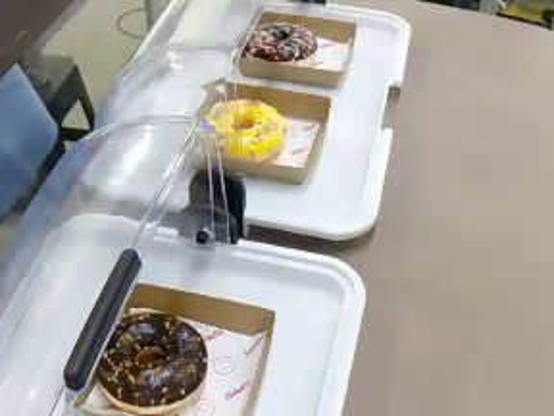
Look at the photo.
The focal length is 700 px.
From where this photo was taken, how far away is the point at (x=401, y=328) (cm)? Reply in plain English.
The point at (x=401, y=328) has a depth from the camera of 61.3 centimeters.
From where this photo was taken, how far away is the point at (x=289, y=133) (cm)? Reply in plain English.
The point at (x=289, y=133) has a depth from the camera of 79.5 centimeters.
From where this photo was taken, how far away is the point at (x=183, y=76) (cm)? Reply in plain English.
The point at (x=183, y=76) has a depth from the camera of 57.4 centimeters.
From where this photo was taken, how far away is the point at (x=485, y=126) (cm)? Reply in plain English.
The point at (x=485, y=126) has a depth from the camera of 84.0 centimeters.
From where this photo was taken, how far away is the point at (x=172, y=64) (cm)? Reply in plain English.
The point at (x=172, y=64) has a depth from the camera of 58.6 centimeters.
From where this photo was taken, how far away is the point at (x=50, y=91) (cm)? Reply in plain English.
The point at (x=50, y=91) has a depth from the camera of 167.1 centimeters.
